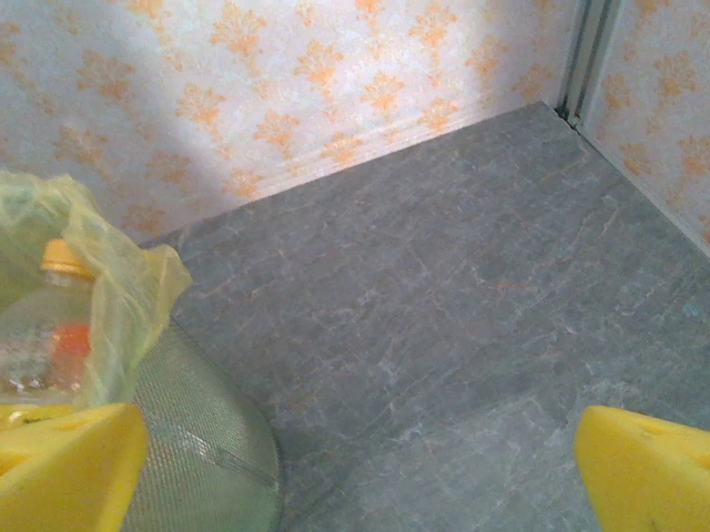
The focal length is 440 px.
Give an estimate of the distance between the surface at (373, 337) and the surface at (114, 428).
39.0 cm
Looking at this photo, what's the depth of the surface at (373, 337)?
46.4 cm
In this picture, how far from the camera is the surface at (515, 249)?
49.5 cm
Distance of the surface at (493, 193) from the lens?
54.8 cm
